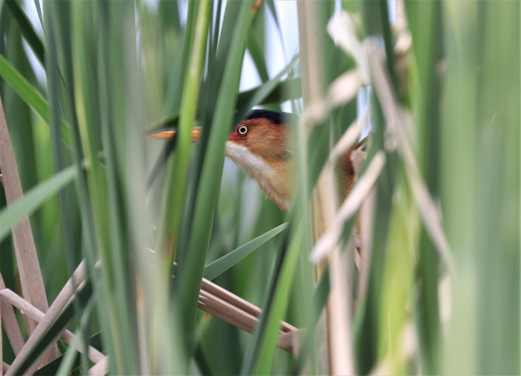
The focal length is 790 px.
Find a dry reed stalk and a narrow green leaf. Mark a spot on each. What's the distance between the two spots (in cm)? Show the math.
Dry reed stalk: pixel (407, 151), depth ≈ 39.4 cm
Narrow green leaf: pixel (239, 253), depth ≈ 52.0 cm
Gap in the image plane ≈ 10.7 cm
Depth gap = 52.0 - 39.4 = 12.6 cm
Straight-line distance = √(gap in the image plane² + depth gap²) = √(10.7² + 12.6²) = 16.5 cm
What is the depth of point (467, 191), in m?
0.359
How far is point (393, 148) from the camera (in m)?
0.405
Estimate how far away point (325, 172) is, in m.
0.416
